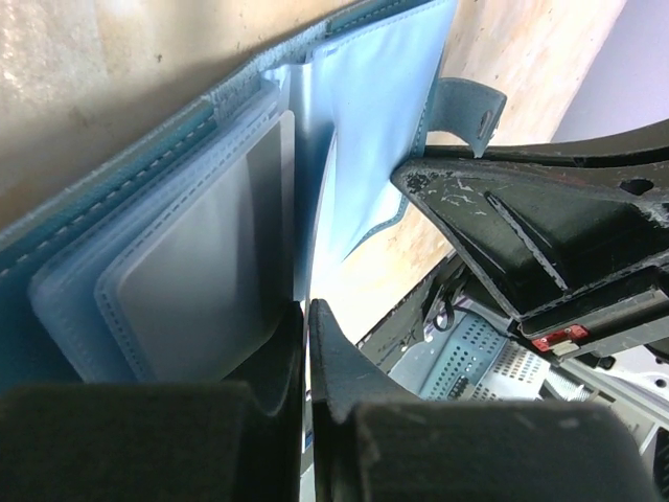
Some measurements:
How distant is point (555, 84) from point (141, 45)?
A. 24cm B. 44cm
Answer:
B.
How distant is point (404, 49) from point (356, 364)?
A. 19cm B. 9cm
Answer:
B.
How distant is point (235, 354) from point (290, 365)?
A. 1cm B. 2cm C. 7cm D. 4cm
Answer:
B.
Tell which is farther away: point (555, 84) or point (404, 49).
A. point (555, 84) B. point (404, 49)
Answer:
A.
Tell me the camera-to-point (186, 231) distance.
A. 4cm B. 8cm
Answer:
B.
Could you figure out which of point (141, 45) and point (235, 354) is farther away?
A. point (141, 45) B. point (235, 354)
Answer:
B.
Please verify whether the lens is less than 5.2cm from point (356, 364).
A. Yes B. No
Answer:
B.
